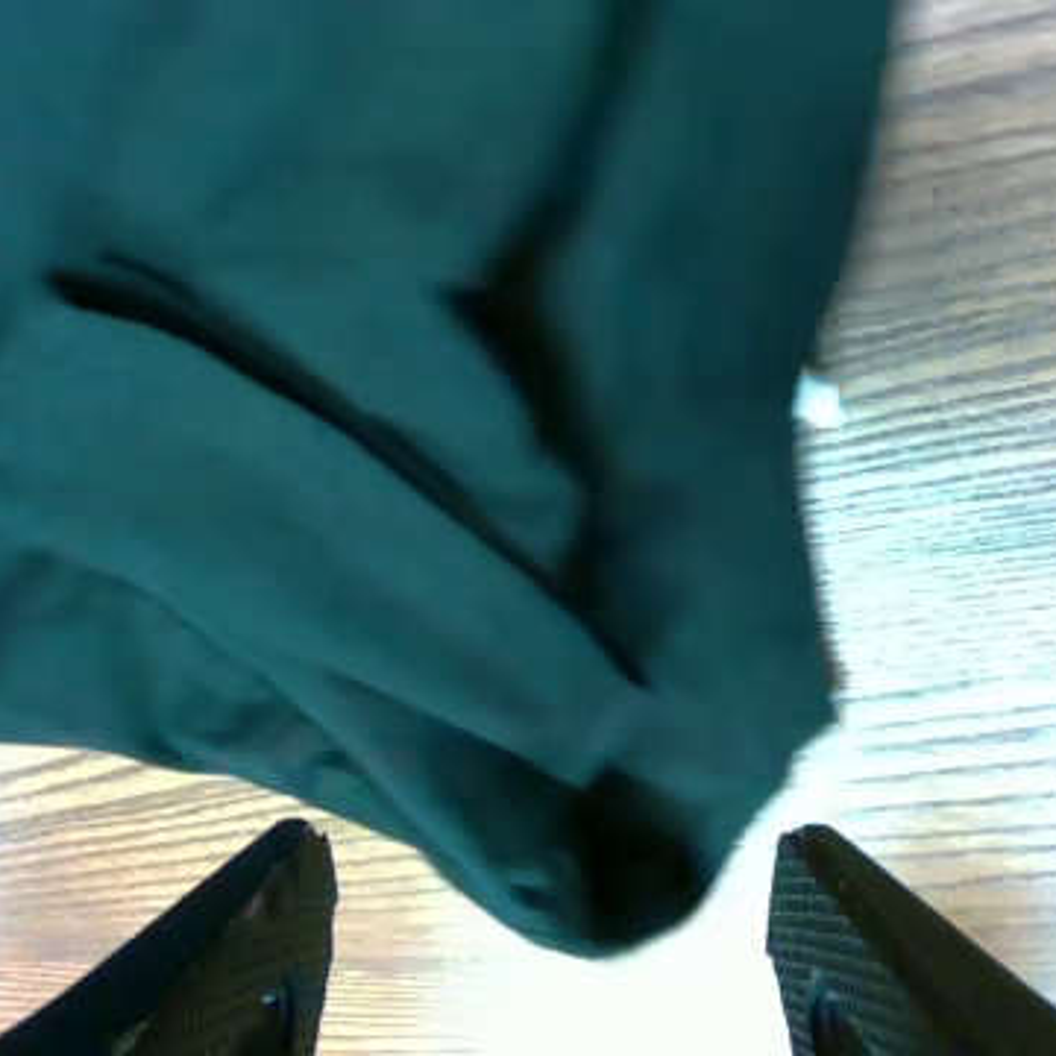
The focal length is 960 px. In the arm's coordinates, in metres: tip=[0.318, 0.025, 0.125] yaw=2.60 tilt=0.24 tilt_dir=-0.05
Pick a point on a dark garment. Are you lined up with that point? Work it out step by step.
Dark garment: pixel (215, 335)
Going straight down, the gripper lands at: (679, 386)
Gap right in the image ~ -0.107 m
Gap up in the image ~ 0.002 m
Image right, in the arm's axes = (cos(yaw), sin(yaw)) = (cos(2.60), sin(2.60)) = (-0.857, 0.516)
Image up, in the arm's axes = (-sin(yaw), cos(yaw)) = (-0.516, -0.857)
Move = gap right * image right + gap up * image up = -0.107 * (-0.857, 0.516) + 0.002 * (-0.516, -0.857) = (0.091, -0.057) m
New position = tip + move = (0.318, 0.025) + (0.091, -0.057) = (0.409, -0.032) m
Distance to move = sqrt(0.091**2 + (-0.057)**2) = 0.107 m
Lined up (within 0.02 m)? 0.107 >= 0.02, so no
